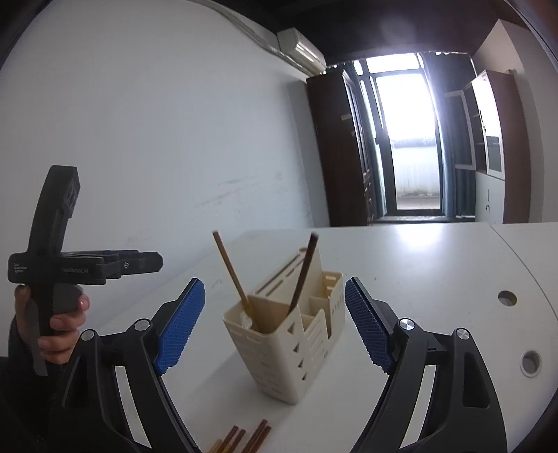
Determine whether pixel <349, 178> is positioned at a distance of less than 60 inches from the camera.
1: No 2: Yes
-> 1
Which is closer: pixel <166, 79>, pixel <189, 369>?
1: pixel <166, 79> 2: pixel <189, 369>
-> 2
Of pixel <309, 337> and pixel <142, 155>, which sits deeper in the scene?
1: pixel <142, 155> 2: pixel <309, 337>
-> 1
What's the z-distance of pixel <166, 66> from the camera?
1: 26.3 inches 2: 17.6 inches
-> 1
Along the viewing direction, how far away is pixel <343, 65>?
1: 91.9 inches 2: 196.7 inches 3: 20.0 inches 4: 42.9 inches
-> 1
